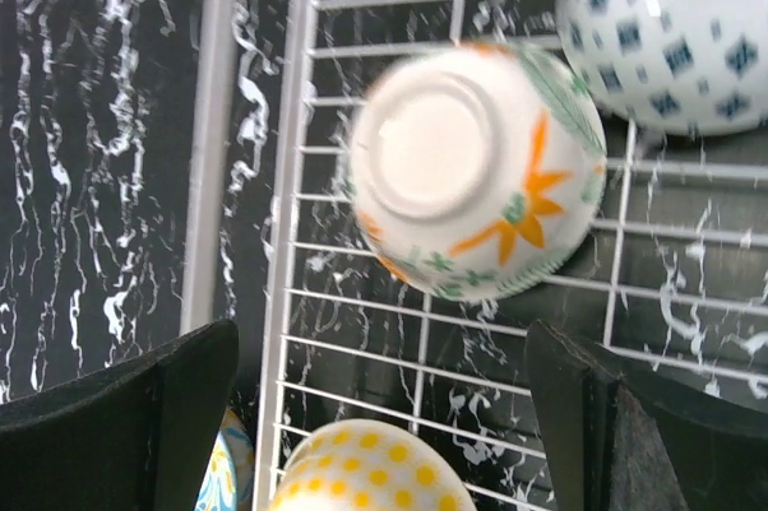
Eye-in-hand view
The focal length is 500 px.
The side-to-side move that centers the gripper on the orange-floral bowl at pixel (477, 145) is 3.4 centimetres right.
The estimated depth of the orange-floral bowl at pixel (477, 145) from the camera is 18.0 centimetres.
